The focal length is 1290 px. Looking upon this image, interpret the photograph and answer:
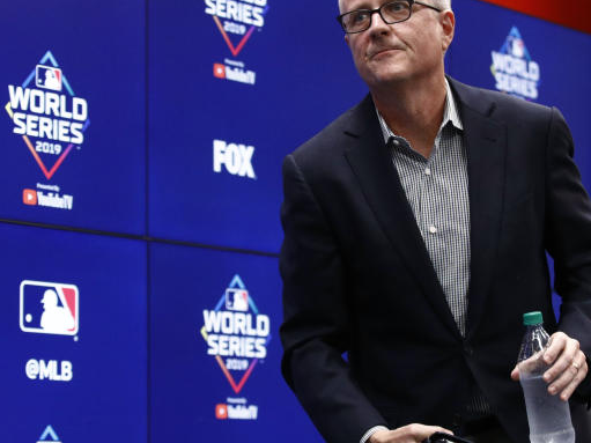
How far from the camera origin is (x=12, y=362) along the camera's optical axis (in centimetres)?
352

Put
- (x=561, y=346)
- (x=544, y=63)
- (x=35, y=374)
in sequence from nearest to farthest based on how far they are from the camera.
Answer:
(x=561, y=346) < (x=35, y=374) < (x=544, y=63)

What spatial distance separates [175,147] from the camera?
403cm

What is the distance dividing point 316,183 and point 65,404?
140 cm

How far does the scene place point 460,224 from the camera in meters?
2.49

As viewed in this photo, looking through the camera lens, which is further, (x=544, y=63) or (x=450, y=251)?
(x=544, y=63)

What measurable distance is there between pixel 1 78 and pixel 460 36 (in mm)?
2091

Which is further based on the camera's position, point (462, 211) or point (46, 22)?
point (46, 22)

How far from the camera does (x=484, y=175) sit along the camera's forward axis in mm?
2490

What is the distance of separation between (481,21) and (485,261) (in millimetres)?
2916

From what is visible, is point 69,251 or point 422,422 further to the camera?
point 69,251

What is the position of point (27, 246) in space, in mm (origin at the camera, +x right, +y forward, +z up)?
(-757, 3609, -72)

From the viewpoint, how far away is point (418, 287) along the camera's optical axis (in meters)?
2.43

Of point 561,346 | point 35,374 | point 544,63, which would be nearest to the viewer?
point 561,346

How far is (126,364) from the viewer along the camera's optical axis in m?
3.79

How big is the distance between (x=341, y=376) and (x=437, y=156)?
1.60 ft

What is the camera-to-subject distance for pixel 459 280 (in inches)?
96.7

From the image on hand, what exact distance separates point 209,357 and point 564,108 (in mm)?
2225

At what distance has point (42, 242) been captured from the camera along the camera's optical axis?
143 inches

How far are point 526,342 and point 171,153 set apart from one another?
186cm

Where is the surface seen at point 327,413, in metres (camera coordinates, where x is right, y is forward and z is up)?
(0.06, 2.34, -0.35)

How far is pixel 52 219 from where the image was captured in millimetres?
3681

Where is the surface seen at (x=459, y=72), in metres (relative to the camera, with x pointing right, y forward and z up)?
(0.64, 5.03, 0.58)
